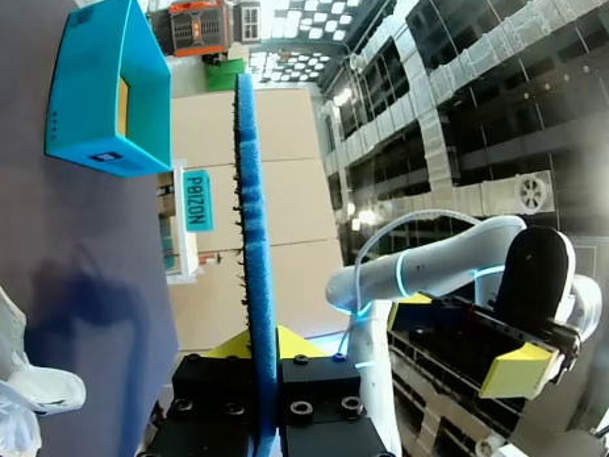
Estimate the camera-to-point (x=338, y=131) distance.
roughly 8.08 m
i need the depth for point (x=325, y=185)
roughly 2.55 m
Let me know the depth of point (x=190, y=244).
roughly 1.78 m
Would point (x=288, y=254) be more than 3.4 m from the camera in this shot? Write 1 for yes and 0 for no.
0
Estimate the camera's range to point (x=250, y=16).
roughly 2.67 m
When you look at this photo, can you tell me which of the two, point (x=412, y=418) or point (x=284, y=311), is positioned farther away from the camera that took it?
point (x=412, y=418)
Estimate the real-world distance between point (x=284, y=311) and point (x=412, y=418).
roughly 6.17 m
